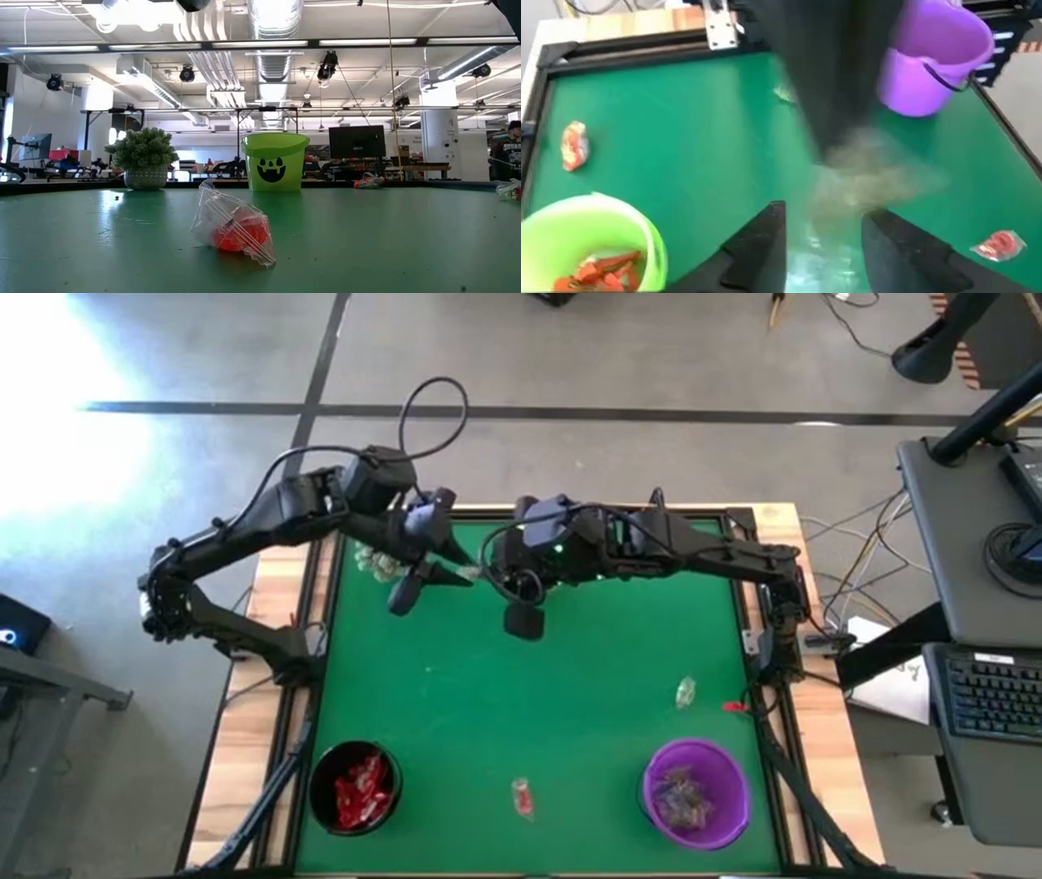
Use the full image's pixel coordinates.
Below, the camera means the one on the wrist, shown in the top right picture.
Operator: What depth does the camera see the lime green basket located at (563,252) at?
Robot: 39.2 centimeters
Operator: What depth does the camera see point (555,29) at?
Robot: 72.6 centimeters
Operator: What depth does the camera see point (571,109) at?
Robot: 59.7 centimeters
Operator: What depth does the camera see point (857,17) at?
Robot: 10.2 centimeters
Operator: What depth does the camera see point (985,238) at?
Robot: 46.0 centimeters
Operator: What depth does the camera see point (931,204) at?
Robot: 49.1 centimeters
